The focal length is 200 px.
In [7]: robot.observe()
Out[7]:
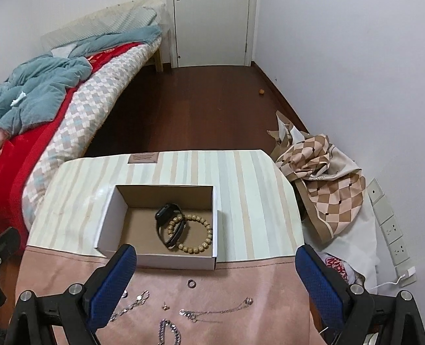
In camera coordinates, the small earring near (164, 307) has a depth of 24.9cm.
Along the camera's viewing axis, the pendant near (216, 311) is 24.8cm out.
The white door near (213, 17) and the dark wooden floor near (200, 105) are 116.6cm apart.
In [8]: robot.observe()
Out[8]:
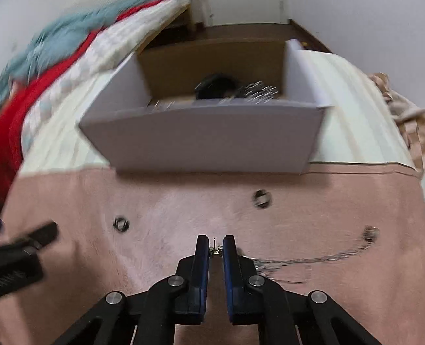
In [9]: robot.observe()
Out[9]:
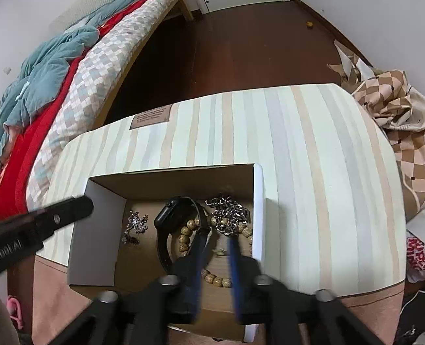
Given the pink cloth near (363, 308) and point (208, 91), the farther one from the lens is point (208, 91).
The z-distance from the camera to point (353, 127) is 19.1cm.
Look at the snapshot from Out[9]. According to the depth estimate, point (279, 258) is 16.4cm from the camera.
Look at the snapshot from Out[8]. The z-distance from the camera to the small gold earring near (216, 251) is 13.0cm.
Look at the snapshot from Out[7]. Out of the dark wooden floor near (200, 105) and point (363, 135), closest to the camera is point (363, 135).
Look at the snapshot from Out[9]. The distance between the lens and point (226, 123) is 24.9cm.
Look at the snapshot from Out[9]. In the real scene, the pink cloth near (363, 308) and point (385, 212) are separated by 9.8cm, point to point.
